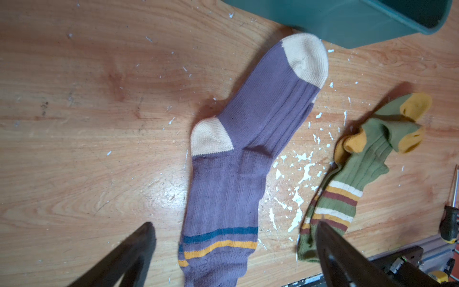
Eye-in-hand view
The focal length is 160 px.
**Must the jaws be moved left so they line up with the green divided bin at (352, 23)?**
No

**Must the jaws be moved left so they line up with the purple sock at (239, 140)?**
No

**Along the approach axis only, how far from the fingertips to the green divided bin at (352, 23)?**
Roughly 12.9cm

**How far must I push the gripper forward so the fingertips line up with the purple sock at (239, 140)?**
Roughly 10.8cm

